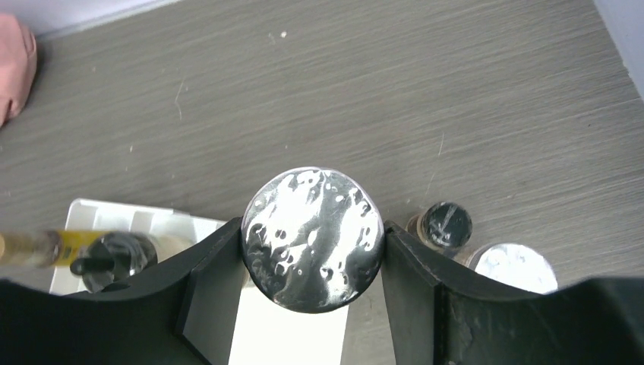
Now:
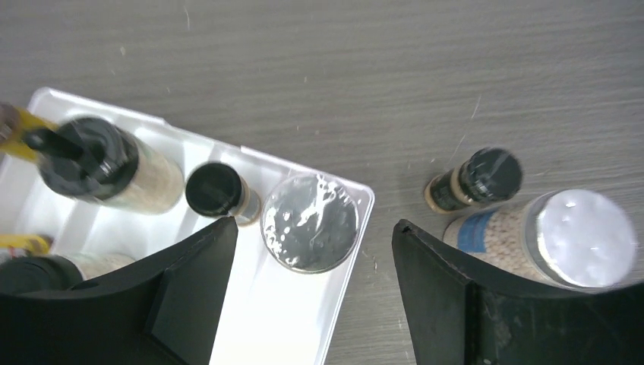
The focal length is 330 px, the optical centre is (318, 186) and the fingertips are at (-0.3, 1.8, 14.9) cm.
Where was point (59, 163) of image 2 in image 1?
[97, 276]
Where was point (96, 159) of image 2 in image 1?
[124, 266]
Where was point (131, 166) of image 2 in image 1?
[152, 263]
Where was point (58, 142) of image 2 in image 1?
[94, 262]
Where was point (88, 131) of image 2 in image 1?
[114, 245]
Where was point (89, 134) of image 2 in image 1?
[116, 247]
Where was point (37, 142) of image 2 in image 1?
[79, 270]
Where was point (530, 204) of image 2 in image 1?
[471, 257]
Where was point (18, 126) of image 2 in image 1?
[63, 245]
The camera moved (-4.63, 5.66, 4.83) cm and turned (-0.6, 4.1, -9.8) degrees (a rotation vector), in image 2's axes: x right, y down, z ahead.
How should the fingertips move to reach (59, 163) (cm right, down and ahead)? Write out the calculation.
Match in image 1: (97, 276)
Lens distortion: small
Corrected for the turn = (97, 276) rotated by (0.6, -4.1, 9.8) degrees = (49, 234)
Disparity in y = 234 - 163 = 71 px
Pixels from centre = 234 - 186 = 48 px
Depth = (focal length · move down - pixels from centre · move ahead) / disparity = (330 · 5.66 - 48 · 4.83) / 71 = (1867.8 - 231.84) / 71 = 1635.96 / 71 = 23.0 cm
Right of the camera ≈ -18.3 cm
Down from the camera ≈ -1.7 cm
From the fingertips = (right, down, depth) - fingertips = (-18.3, -1.7, 23.0) - (-0.3, 1.8, 14.9) = (-18.0, -3.5, 8.1) cm
If I closed now, would that point be between the fingertips? no
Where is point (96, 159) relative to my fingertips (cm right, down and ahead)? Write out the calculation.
Match in image 1: (124, 266)
Lens distortion: small
Corrected for the turn = (124, 266) rotated by (0.6, -4.1, 9.8) degrees = (80, 228)
Disparity in y = 228 - 159 = 69 px
Pixels from centre = 228 - 186 = 42 px
Depth = (focal length · move down - pixels from centre · move ahead) / disparity = (330 · 5.66 - 42 · 4.83) / 69 = (1867.8 - 202.86) / 69 = 1664.94 / 69 = 24.1 cm
Right of the camera ≈ -16.4 cm
Down from the camera ≈ -2.0 cm
From the fingertips = (right, down, depth) - fingertips = (-16.4, -2.0, 24.1) - (-0.3, 1.8, 14.9) = (-16.1, -3.8, 9.2) cm
If I closed now, would that point be between the fingertips? no
